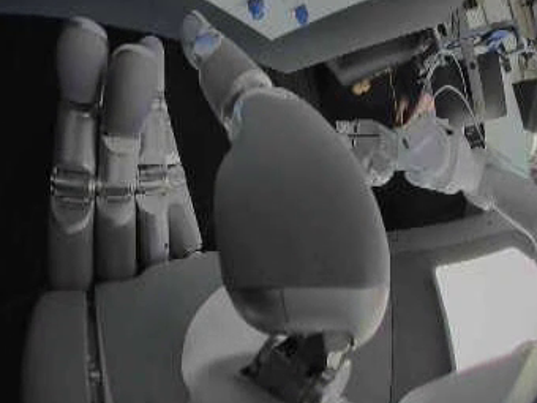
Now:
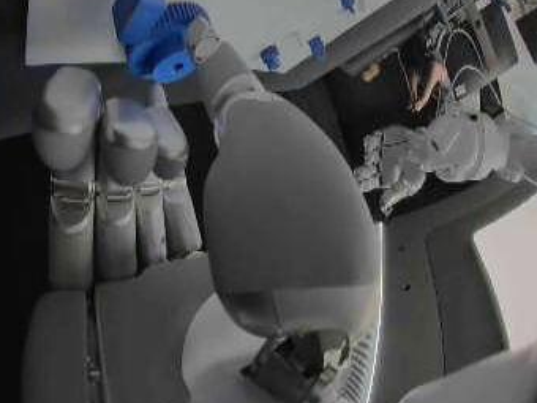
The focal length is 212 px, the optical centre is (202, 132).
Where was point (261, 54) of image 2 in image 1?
[248, 1]
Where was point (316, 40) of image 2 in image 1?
[302, 9]
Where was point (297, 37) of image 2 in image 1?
out of view
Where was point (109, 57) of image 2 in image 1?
out of view
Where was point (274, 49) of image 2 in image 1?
[260, 1]
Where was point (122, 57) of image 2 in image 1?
out of view
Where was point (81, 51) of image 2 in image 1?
out of view
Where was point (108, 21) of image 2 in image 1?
out of view
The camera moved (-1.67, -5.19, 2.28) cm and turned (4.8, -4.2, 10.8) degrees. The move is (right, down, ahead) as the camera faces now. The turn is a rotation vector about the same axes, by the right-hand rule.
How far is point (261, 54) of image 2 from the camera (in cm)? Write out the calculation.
Match in image 1: (248, 1)
Lens distortion: too large to triangulate
Estimated depth ~ 23.4 cm
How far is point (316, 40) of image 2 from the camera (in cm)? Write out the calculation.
Match in image 1: (302, 9)
Lens distortion: too large to triangulate
Estimated depth ~ 25.6 cm
